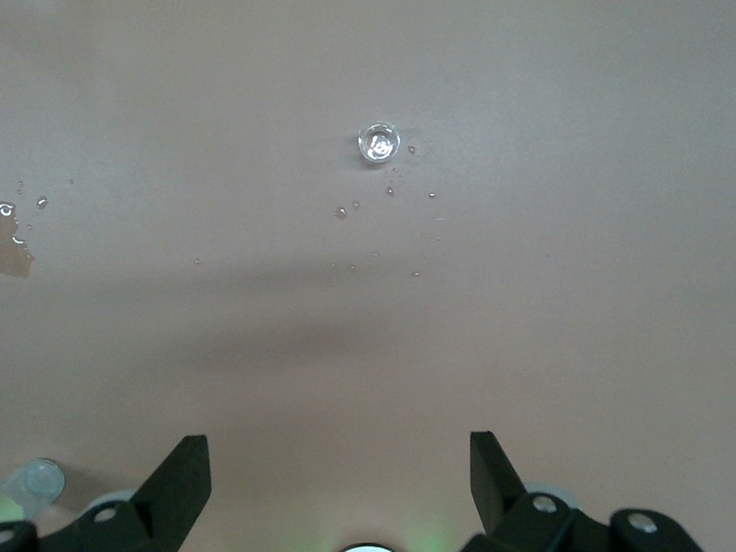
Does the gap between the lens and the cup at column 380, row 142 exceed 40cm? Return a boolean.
true
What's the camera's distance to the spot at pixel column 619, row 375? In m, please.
Maybe 0.657m.
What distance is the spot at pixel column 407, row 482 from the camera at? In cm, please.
Roughly 69.7cm.
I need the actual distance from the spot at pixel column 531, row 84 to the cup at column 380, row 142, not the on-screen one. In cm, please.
Best guess: 21.3cm.
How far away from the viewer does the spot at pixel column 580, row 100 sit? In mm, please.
Roughly 586mm from the viewpoint.
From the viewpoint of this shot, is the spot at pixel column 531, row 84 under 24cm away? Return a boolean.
false
